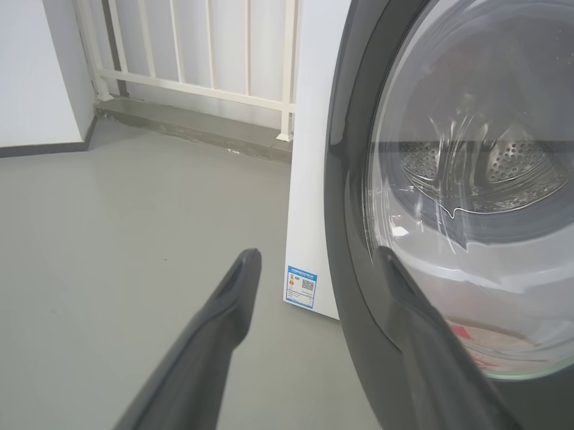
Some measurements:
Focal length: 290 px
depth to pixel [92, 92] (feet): 5.3
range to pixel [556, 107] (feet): 1.2
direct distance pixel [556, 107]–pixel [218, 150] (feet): 4.5
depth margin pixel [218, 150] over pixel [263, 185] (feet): 0.8
